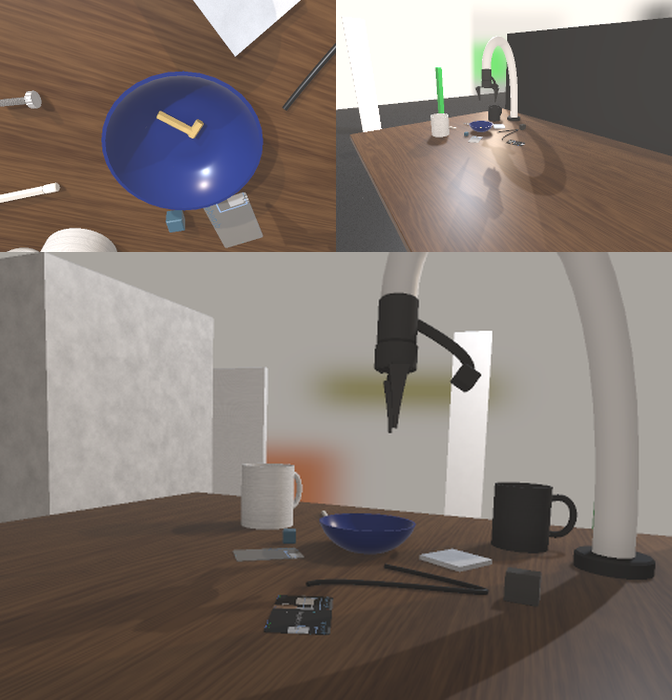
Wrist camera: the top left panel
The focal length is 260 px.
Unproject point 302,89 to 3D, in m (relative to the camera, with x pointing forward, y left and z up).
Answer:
(0.222, -0.120, 0.032)

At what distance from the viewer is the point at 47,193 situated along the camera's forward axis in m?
0.30

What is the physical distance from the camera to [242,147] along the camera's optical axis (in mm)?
235

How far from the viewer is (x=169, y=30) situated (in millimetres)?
218

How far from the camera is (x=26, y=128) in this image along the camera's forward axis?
26.6cm

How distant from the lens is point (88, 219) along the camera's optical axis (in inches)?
12.42

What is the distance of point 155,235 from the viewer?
0.32 metres

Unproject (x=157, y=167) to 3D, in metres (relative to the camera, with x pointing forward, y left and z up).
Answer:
(0.263, 0.009, -0.044)

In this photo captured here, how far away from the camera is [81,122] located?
0.26 metres

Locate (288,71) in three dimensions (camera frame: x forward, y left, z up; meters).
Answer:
(0.222, -0.106, 0.048)

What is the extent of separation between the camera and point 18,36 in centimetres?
23.1

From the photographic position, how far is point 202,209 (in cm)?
29.8
